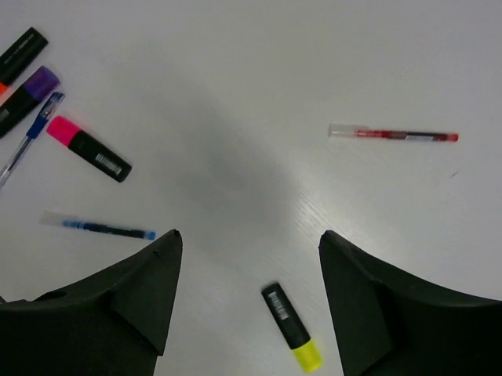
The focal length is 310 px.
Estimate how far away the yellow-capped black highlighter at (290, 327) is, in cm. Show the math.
True size: about 2.7 cm
Opposite edges: (281, 333), (302, 322)
Size in the image = sqrt((302 - 281)^2 + (333 - 322)^2) = 24 px
Depth = focal length * true size / size in the image = 310 * 2.7 / 24 = 34.9 cm
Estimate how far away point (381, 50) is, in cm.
34.8
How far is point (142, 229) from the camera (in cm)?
36.7
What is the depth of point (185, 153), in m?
0.36
